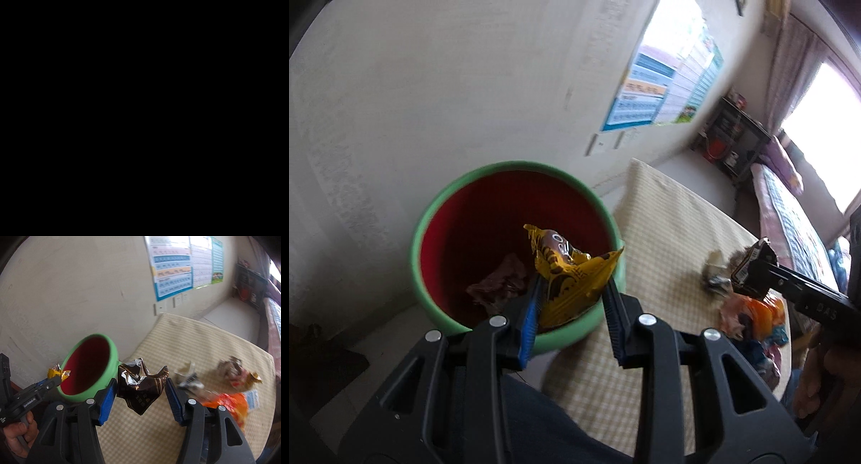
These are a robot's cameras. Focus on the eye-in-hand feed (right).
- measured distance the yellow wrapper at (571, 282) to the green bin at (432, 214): 21.4 centimetres
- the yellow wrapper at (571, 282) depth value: 11.0 centimetres
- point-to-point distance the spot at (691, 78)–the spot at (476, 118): 107.2 centimetres
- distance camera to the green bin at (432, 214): 23.0 centimetres
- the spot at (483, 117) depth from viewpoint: 33.4 centimetres
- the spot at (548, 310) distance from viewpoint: 10.9 centimetres
